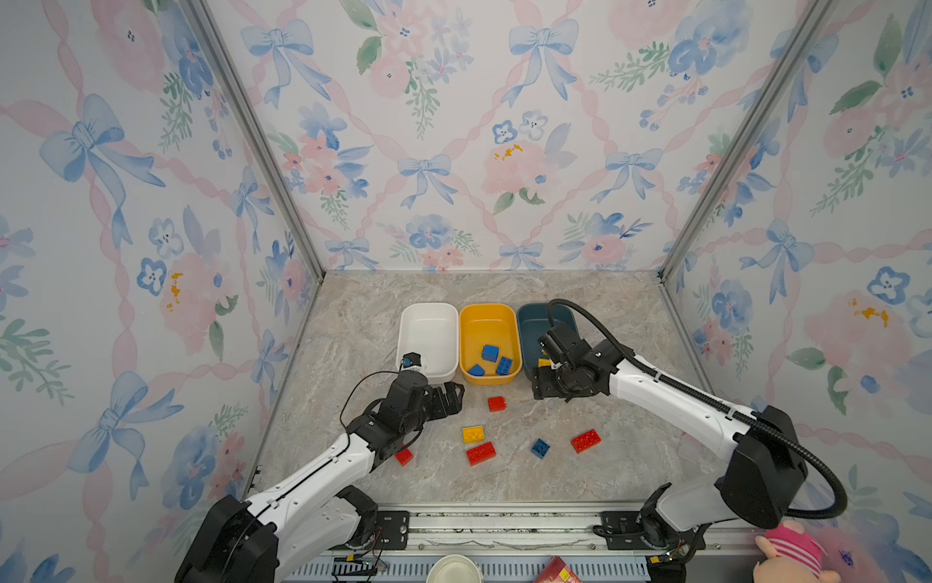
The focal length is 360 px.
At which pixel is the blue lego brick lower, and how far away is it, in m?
(490, 353), 1.012 m
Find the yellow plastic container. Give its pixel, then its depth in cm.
(498, 325), 108.1 cm
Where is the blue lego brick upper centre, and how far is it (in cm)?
(505, 365), 98.6 cm
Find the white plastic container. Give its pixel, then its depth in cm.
(431, 329), 109.3 cm
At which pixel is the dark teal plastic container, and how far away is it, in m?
(535, 319), 1.094 m
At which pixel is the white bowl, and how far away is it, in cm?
(441, 572), 61.5 cm
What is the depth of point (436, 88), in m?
0.836
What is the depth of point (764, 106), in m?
0.824
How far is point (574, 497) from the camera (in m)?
0.799
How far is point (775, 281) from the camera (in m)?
0.821
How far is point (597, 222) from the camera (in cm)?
112.1
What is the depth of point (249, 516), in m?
0.434
